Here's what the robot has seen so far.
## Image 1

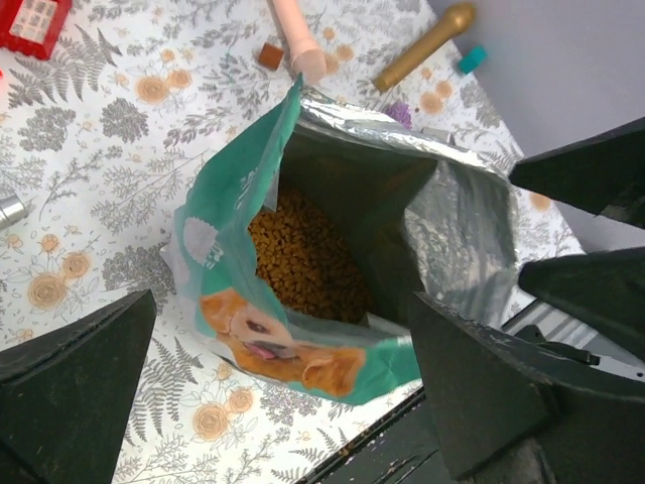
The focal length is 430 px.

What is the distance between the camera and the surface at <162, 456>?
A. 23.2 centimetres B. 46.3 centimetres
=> B
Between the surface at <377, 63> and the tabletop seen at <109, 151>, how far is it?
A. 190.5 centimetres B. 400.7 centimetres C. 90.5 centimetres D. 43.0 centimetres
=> D
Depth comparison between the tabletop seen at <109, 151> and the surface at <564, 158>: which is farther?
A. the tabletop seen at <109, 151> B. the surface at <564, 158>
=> A
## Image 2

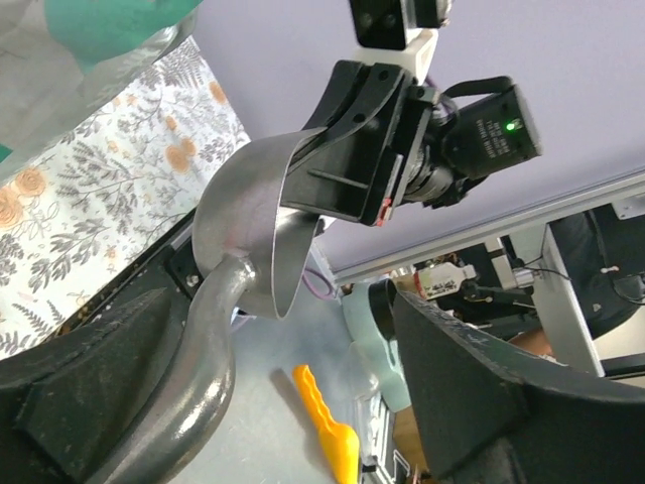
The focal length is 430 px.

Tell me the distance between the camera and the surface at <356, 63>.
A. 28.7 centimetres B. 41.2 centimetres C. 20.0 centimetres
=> A
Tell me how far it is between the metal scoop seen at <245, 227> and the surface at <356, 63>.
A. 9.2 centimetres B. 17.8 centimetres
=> B
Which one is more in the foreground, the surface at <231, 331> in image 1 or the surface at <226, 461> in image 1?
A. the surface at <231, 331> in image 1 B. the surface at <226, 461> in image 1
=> A
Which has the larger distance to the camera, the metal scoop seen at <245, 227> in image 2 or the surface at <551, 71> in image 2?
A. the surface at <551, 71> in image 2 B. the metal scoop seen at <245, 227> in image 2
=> A
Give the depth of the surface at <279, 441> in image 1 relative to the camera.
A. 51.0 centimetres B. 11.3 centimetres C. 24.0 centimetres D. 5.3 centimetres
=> A
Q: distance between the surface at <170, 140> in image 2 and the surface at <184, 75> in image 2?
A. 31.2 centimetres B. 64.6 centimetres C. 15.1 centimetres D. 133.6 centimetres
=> C
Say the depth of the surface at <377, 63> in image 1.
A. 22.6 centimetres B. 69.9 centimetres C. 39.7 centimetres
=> B
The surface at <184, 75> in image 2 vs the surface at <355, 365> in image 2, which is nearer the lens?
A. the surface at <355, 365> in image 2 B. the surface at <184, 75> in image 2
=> B
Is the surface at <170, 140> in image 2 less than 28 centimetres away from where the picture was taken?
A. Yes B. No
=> B
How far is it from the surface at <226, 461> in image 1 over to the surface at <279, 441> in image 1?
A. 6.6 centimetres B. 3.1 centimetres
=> A
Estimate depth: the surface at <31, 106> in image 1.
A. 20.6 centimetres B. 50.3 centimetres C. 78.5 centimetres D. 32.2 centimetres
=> B
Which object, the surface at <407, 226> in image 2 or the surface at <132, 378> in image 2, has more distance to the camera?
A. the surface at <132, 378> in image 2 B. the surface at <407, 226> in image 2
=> B
